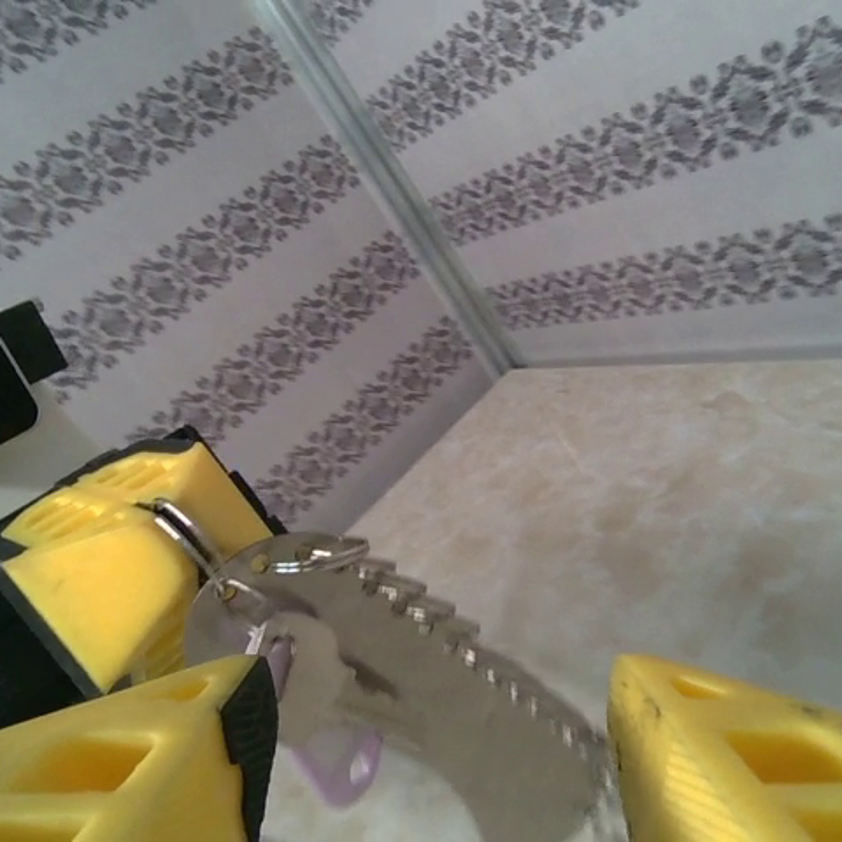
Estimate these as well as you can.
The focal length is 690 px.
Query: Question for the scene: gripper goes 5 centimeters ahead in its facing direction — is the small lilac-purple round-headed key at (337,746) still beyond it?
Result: No.
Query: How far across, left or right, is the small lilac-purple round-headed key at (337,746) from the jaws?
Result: Left by 21 millimeters.
